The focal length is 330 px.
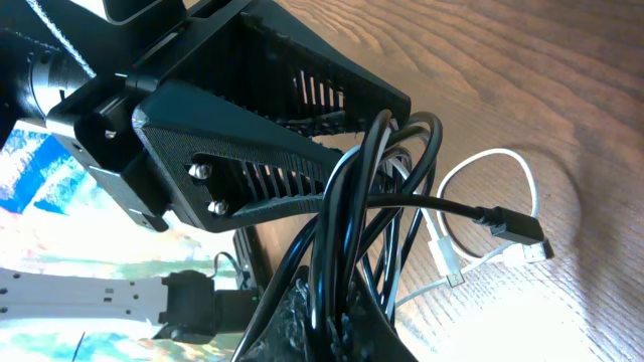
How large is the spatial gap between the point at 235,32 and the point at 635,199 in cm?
22.7

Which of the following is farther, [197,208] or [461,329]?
[461,329]

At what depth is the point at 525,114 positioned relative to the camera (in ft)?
0.783

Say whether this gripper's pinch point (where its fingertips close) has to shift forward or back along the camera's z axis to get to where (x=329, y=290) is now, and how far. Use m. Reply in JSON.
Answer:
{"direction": "back", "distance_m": 0.022}

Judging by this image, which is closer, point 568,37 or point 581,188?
point 581,188

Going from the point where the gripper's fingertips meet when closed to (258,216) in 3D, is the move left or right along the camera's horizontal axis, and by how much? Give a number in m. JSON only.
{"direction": "left", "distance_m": 0.023}

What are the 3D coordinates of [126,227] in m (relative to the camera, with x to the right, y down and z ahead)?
(-0.606, 0.152, 1.020)

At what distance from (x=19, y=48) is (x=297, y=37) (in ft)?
0.411

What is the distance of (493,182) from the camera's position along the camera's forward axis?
0.820 feet

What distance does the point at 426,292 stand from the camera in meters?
0.283

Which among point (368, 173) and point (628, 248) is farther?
point (628, 248)

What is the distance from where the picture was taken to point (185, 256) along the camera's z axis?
113.6 cm

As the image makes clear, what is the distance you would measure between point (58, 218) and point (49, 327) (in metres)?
0.763

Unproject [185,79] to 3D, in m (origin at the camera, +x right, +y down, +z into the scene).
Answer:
(-0.048, -0.036, 0.116)

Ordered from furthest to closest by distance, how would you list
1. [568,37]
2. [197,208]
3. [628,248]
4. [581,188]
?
[568,37] > [581,188] > [628,248] > [197,208]

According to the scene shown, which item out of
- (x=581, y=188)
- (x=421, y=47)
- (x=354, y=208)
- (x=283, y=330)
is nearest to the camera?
(x=283, y=330)

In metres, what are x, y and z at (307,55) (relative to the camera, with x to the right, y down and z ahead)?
(-0.005, -0.051, 0.134)

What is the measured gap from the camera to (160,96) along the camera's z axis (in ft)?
0.328

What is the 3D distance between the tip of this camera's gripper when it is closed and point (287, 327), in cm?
3.2

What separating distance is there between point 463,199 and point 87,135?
257 mm

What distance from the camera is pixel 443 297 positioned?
0.269 meters

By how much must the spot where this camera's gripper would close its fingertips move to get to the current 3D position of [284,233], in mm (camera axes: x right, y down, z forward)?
(-56, 53, 436)

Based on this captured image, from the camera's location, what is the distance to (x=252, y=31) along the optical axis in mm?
136

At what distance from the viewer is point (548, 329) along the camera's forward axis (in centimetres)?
20.2

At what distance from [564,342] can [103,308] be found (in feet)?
1.429

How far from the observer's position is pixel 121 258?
106.0 centimetres

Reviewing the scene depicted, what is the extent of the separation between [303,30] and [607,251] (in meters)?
0.207
